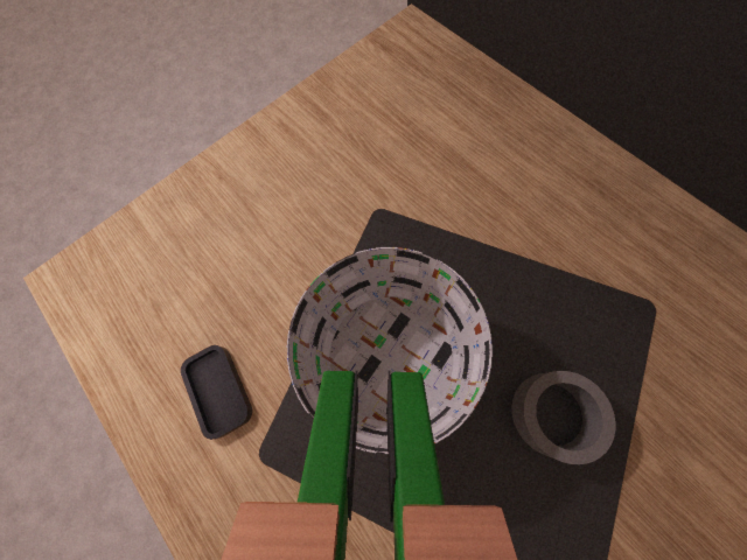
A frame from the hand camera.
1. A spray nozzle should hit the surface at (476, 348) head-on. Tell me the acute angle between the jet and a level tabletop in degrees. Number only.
6
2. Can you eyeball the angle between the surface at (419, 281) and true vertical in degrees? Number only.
8
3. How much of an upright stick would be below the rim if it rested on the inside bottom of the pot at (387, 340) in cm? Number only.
14
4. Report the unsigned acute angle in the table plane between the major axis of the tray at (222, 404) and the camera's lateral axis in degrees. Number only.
60
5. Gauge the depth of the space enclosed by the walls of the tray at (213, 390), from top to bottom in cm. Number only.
1
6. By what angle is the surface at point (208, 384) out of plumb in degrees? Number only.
90
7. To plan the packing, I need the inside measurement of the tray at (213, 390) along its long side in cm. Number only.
11
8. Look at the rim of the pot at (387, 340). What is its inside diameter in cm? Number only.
21
